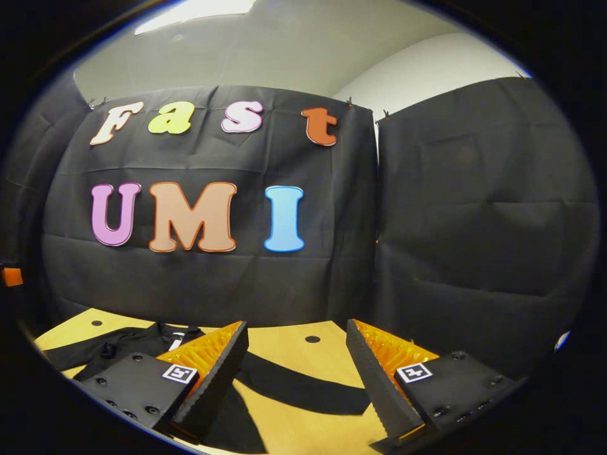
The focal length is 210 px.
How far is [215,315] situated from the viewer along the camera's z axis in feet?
2.29

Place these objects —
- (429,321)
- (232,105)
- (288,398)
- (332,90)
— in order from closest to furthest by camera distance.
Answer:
(288,398), (429,321), (232,105), (332,90)

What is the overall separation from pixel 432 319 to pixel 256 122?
127.9 cm

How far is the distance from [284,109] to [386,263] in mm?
1028

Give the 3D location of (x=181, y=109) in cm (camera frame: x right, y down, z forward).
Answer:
(-58.2, -68.8, 73.6)

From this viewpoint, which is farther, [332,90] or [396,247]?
[332,90]

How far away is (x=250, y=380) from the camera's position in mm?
350

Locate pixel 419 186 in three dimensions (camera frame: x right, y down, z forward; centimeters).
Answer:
(56.0, -23.6, 88.6)

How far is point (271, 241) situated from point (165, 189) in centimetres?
50.1

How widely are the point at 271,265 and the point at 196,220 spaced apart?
356 millimetres

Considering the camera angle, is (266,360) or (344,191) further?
(344,191)

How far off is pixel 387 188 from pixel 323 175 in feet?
1.27

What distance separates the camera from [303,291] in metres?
0.81

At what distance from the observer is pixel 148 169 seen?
0.67m

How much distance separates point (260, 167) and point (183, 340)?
2.585 feet

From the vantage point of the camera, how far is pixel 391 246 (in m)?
0.97

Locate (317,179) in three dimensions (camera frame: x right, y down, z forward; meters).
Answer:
(0.063, -0.250, 0.922)

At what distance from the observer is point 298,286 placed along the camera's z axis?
811 mm

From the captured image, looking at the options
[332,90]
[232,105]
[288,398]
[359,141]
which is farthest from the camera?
[332,90]

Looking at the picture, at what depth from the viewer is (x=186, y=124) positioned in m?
0.75

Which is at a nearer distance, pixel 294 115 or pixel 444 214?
pixel 444 214

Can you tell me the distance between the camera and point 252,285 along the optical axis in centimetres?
76.0

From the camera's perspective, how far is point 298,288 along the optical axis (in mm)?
811
